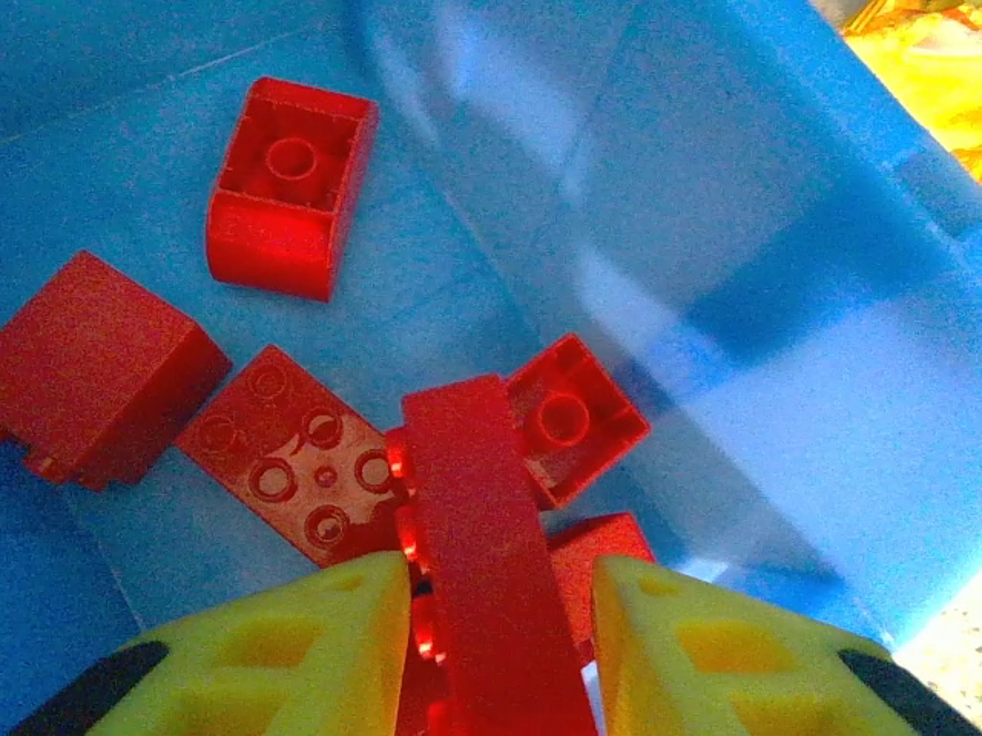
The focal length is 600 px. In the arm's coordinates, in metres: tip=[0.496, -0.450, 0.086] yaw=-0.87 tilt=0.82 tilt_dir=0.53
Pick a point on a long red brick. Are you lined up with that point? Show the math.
Long red brick: at (468, 491)
Spot straight below the gripper: (499, 586)
Error right in the image ≈ -0.005 m
Error up in the image ≈ 0.014 m
Image right, in the arm's axes = (cos(yaw), sin(yaw)) = (cos(-0.87), sin(-0.87)) = (0.645, -0.764)
Image up, in the arm's axes = (-sin(yaw), cos(yaw)) = (0.764, 0.645)
Move = error right × image right + error up × image up = -0.005 × (0.645, -0.764) + 0.014 × (0.764, 0.645) = (0.007, 0.013) m
Target = tip + move = (0.496, -0.450) + (0.007, 0.013) = (0.503, -0.437) m
Length of the move = √(0.007² + 0.013²) = 0.015 m
Lined up (within 0.02 m)? 0.015 < 0.02, so yes
